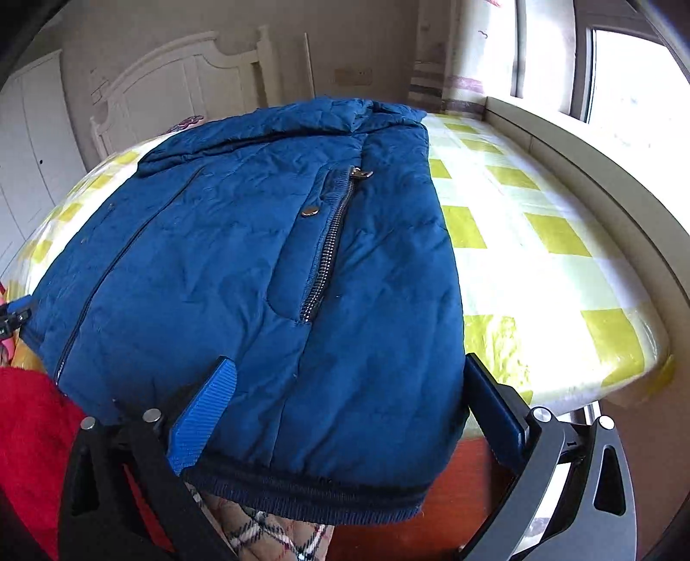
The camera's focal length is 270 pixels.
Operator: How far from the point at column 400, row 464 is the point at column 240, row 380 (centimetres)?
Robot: It comes to 7.5 centimetres.
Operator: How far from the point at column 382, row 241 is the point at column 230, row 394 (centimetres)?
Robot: It comes to 11.3 centimetres.
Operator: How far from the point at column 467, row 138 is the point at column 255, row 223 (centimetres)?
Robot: It comes to 37.2 centimetres.
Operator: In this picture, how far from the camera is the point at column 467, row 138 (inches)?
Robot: The point at column 467, row 138 sits about 14.0 inches away.
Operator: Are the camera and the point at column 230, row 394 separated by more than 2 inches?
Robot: yes
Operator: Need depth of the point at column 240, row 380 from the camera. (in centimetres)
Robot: Looks like 10.5 centimetres.
